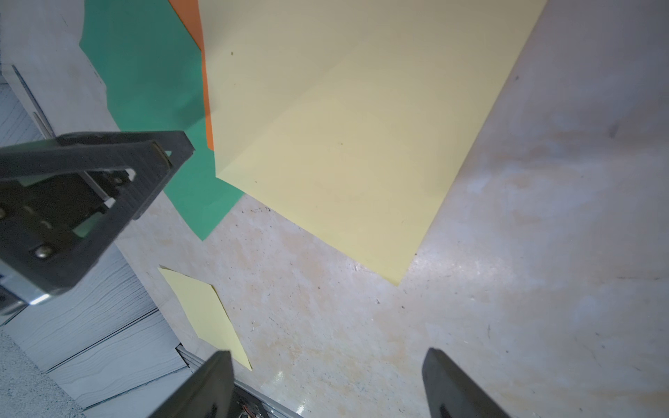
Operator: can u tell if the yellow paper located at (354, 92) is left or right of gripper
Robot: right
Operator: Tell the distance of the fingers tips to the green sheet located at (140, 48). I need it in centimetres. Just the number.
Robot: 29.3
Operator: How far ahead of your fingertips is the yellow paper located at (354, 92), counting only the way the gripper faces in centimetres? Just the number.
Robot: 8.7
Operator: Find how much the yellow paper located at (354, 92) is above or below the end effector axis, per the wrist camera. I need it in centimetres.
Robot: up 8.9
